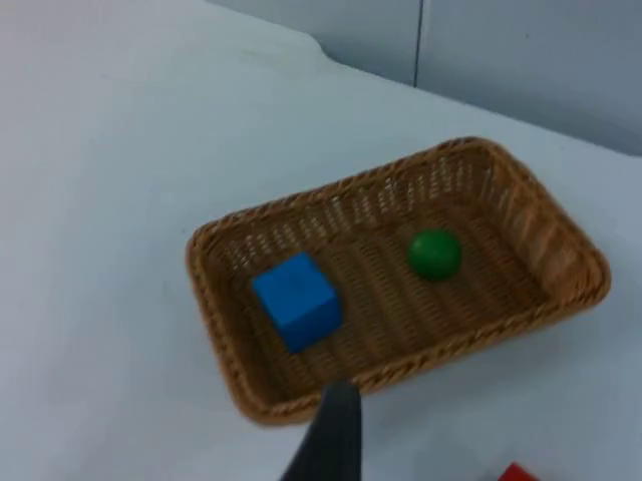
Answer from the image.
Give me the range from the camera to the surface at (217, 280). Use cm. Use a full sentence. The distance between the lens and the surface at (217, 280) is 50.5 cm.
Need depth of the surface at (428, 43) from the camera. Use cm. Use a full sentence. The depth of the surface at (428, 43) is 66.0 cm.
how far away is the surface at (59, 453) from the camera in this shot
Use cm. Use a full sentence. Relative to the camera, the surface at (59, 453) sits at a depth of 48.1 cm.
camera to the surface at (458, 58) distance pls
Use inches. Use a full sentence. The range from the camera to the surface at (458, 58) is 25.8 in.
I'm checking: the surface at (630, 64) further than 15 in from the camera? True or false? true
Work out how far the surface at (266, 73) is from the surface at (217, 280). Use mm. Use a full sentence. A straight line from the surface at (266, 73) to the surface at (217, 280) would be 312 mm long.
